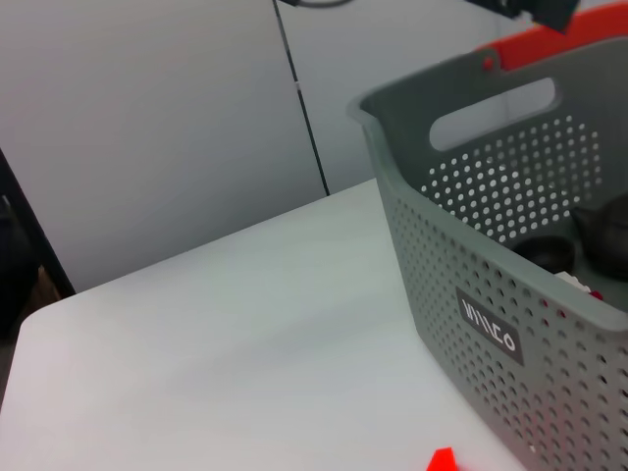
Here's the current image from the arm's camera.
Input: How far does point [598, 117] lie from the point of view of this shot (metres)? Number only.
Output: 0.483
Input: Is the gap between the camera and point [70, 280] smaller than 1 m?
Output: Yes.
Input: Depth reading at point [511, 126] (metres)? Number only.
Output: 0.468
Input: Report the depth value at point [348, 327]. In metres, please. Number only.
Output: 0.514
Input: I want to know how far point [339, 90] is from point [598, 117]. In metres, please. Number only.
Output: 0.436
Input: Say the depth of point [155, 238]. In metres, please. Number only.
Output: 0.847
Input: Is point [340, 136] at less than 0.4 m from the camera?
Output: No.
